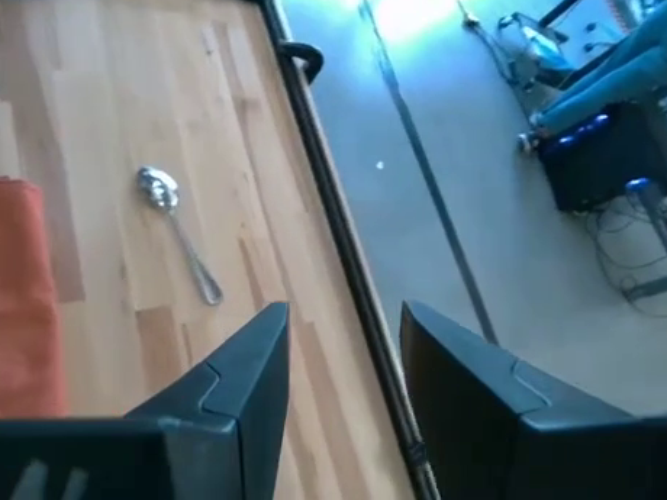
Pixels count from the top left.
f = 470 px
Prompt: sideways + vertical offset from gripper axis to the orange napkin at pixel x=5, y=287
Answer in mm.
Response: Left 278 mm, down 131 mm.

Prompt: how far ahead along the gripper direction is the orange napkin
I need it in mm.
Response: Around 280 mm.

